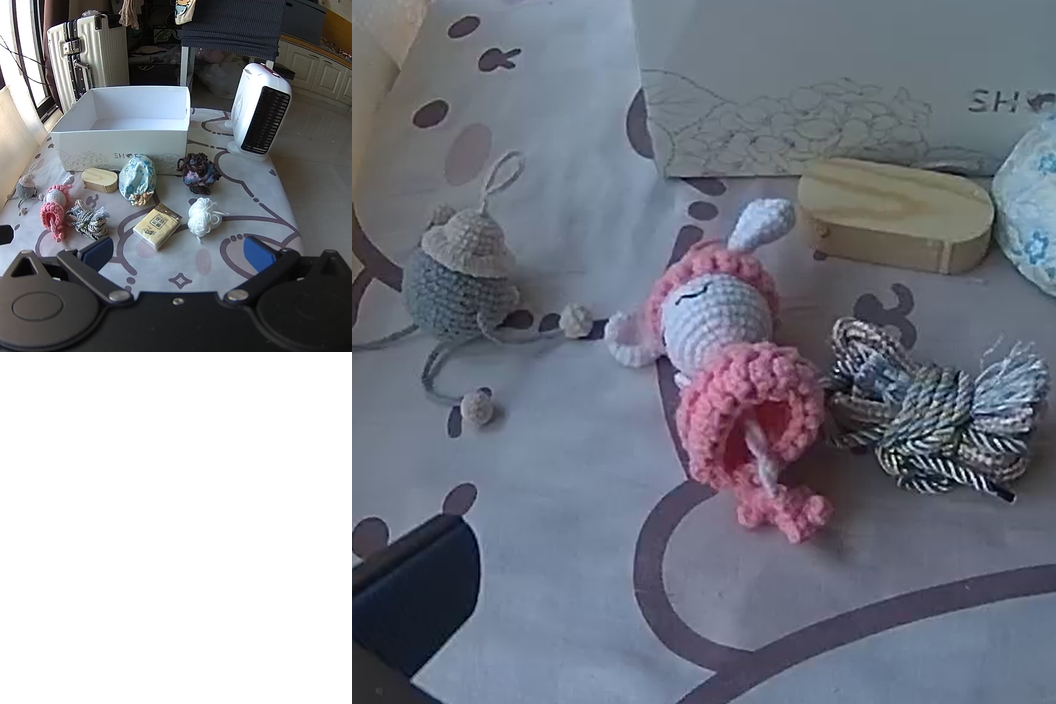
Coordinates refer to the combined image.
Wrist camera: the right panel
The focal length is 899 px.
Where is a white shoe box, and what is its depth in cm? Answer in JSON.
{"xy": [958, 112], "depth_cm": 40.3}
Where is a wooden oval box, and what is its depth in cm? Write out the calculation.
Pixel: (898, 220)
Edges: (797, 200), (991, 232)
Size in the image = √((991 - 797)² + (232 - 200)²) = 197 px
Real size ≈ 8.9 cm
Distance from the camera = focal length × real size / size in the image = 899 × 8.9 / 197 = 40.6 cm
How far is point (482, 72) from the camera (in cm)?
51.9
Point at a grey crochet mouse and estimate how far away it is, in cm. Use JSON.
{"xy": [459, 281], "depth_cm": 37.1}
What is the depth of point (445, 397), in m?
0.38
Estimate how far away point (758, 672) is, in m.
0.31
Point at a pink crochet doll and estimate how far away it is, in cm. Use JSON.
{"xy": [730, 365], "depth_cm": 31.1}
